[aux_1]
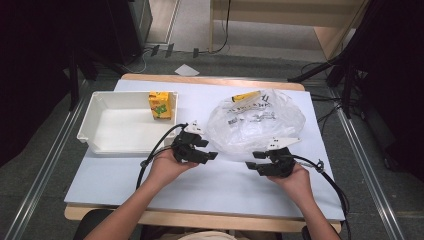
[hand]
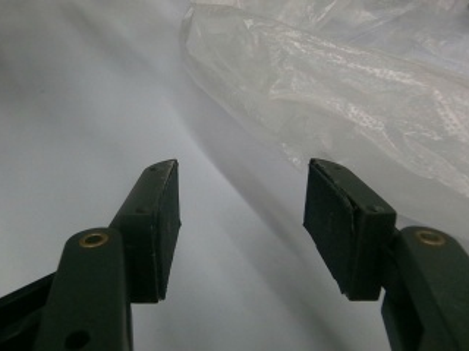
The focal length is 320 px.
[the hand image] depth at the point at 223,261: 0.131 metres
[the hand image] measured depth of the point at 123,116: 0.176 metres
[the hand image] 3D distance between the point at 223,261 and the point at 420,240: 0.080 metres
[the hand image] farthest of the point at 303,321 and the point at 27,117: The point at 27,117
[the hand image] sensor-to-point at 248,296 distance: 0.123 metres
